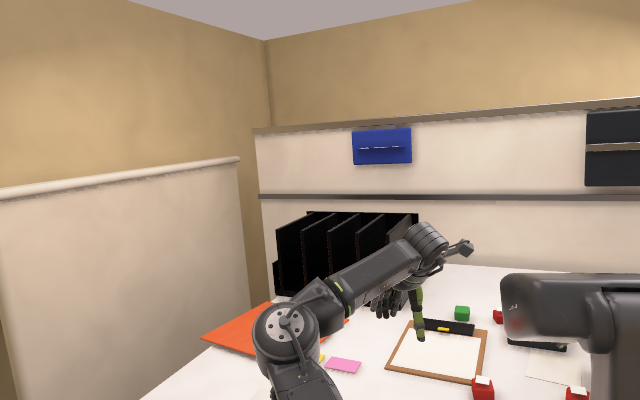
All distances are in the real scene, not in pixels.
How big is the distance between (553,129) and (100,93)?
2162 mm

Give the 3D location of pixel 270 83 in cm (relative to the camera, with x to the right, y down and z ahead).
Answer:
(-41.2, -97.0, 343.5)

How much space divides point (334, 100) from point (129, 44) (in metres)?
1.514

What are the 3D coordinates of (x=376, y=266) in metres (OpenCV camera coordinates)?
(0.089, 0.105, 0.649)

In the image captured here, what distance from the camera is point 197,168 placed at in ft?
7.907

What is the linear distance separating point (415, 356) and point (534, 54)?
7.260 ft

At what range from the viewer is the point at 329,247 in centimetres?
164.6

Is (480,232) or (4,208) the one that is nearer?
(4,208)

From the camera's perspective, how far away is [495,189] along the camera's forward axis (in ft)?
6.455

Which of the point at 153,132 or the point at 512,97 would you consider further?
the point at 512,97

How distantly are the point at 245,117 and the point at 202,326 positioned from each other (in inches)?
61.70

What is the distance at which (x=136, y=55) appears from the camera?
7.446 feet

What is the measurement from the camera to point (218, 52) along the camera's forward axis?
288.7 centimetres

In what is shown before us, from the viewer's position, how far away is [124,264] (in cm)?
197.6

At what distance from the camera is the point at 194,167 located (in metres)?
2.373

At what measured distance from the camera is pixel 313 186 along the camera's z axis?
238.5cm

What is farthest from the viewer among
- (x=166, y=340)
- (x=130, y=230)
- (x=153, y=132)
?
(x=153, y=132)

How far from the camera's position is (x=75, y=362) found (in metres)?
1.760

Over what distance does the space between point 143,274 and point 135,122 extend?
83.2 centimetres

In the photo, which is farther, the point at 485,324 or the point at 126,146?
the point at 126,146

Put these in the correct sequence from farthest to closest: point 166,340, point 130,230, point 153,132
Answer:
point 153,132 → point 166,340 → point 130,230

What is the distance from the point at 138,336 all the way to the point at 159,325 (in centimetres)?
13.4

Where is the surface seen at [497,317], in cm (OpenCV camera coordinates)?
(60.4, 40.0, 140.4)
